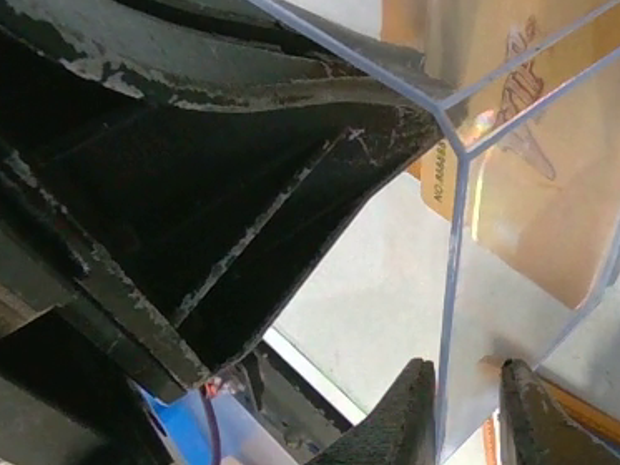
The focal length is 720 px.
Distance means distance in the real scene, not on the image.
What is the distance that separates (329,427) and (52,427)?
1.058 ft

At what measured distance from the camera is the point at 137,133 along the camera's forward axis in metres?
0.110

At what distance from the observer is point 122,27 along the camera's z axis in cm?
9.7

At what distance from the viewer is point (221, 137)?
0.394 feet

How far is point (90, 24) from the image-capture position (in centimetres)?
9.1

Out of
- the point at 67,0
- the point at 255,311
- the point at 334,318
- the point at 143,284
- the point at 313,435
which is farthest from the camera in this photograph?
the point at 313,435

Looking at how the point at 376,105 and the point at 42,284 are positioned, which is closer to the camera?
the point at 42,284

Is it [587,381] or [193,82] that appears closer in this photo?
[193,82]

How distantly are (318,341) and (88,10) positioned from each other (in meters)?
0.275

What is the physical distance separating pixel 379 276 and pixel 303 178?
5.17 inches

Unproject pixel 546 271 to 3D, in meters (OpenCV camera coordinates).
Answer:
(0.061, 0.010, 0.177)

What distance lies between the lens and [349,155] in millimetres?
145

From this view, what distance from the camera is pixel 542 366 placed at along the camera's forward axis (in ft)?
0.680

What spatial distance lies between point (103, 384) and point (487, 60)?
9.8 centimetres

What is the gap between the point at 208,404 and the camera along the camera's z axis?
1.977ft

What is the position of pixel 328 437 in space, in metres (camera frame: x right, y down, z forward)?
(0.011, 0.123, 0.429)

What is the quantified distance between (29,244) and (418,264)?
0.520 feet

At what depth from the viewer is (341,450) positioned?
93mm

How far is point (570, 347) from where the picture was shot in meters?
0.190

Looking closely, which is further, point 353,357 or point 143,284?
point 353,357

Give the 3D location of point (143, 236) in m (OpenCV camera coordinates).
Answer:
(-0.026, 0.001, 0.126)

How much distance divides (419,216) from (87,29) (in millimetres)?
142

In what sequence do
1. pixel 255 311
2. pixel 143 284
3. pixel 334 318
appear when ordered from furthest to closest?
1. pixel 334 318
2. pixel 255 311
3. pixel 143 284
